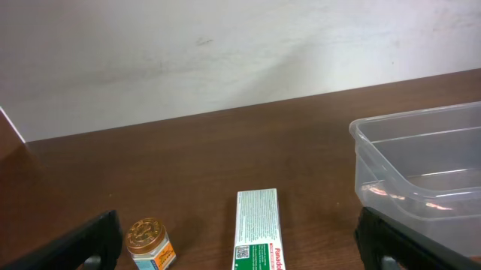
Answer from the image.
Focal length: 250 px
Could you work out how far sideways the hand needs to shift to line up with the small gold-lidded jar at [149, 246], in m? left 0.090 meters
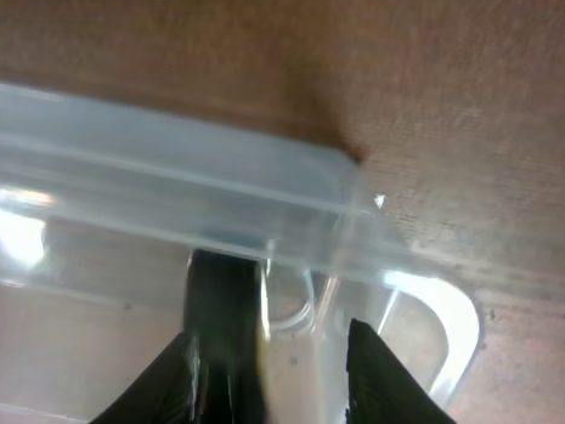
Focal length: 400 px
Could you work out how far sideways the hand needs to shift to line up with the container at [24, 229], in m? left 0.123 meters
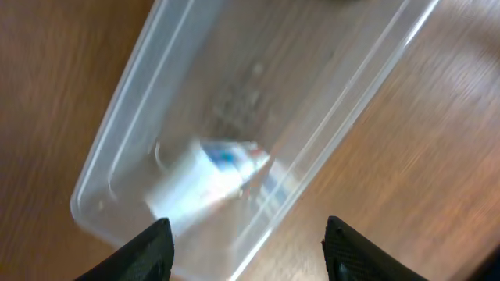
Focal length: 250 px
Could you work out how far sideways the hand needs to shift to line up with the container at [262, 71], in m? right 0.012 meters
